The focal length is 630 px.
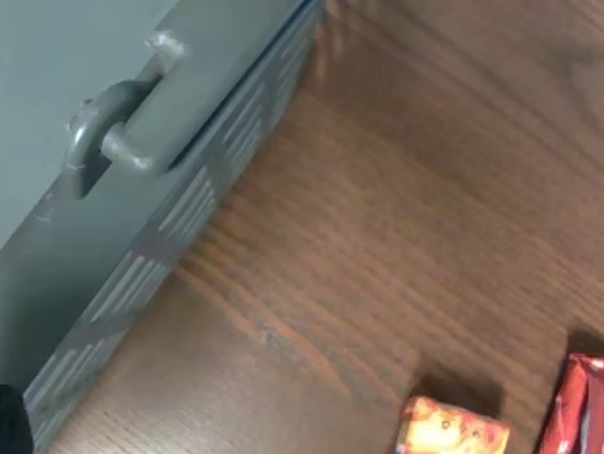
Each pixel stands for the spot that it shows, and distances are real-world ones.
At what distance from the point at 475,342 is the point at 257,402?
0.432 ft

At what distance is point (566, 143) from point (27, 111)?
319 mm

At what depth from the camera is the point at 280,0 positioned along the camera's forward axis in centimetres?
15.6

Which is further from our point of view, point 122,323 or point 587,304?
point 587,304

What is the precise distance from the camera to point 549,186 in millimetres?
385

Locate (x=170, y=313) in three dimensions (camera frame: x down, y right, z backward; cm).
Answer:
(5.0, -7.6, -36.7)

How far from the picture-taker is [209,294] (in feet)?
1.213

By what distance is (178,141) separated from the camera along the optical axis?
0.145 m

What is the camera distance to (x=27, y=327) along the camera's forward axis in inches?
5.56

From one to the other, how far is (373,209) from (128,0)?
0.609 feet

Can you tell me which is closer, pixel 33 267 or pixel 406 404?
pixel 33 267

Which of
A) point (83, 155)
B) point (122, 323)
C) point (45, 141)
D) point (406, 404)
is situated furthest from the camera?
point (406, 404)

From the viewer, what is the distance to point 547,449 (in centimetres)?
34.9

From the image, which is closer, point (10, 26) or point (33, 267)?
point (33, 267)

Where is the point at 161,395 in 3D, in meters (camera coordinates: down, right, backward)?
(0.095, -0.079, -0.361)

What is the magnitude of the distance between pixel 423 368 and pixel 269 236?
4.67 inches

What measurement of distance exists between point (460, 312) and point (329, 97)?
153 mm

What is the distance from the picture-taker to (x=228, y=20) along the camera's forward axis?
0.500 feet

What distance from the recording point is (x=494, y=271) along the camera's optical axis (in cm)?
37.6

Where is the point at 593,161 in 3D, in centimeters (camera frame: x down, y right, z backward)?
(-4.2, 18.5, -38.9)

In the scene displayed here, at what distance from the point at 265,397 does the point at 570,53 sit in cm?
29.0

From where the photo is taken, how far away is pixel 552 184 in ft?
1.265

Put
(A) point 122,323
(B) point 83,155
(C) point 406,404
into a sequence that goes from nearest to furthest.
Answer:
1. (B) point 83,155
2. (A) point 122,323
3. (C) point 406,404
